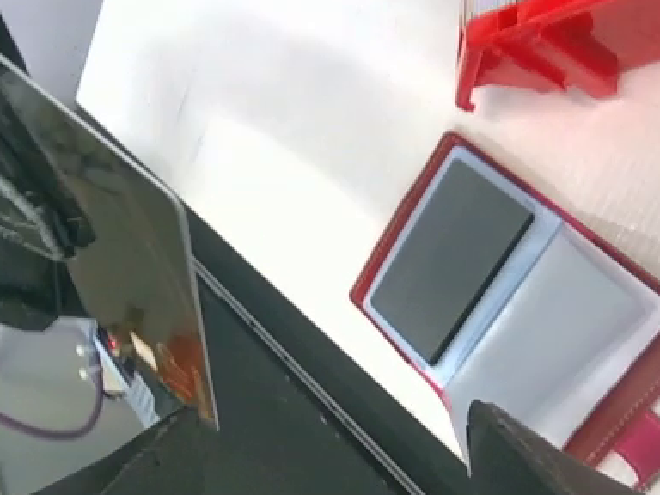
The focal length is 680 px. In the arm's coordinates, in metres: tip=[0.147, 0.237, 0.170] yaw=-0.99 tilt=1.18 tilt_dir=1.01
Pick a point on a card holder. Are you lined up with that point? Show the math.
Card holder: pixel (573, 337)
Spot straight below the gripper: (637, 407)
Offset right in the image ≈ -0.020 m
Offset up in the image ≈ 0.028 m
Image right, in the arm's axes = (cos(yaw), sin(yaw)) = (cos(-0.99), sin(-0.99)) = (0.549, -0.836)
Image up, in the arm's axes = (-sin(yaw), cos(yaw)) = (0.836, 0.549)
Move = offset right × image right + offset up × image up = -0.020 × (0.549, -0.836) + 0.028 × (0.836, 0.549) = (0.012, 0.032) m
Goal = tip + move = (0.147, 0.237) + (0.012, 0.032) = (0.159, 0.269) m
Length of the move = √(0.012² + 0.032²) = 0.034 m
Lined up (within 0.02 m)? 0.034 ≥ 0.02, so no
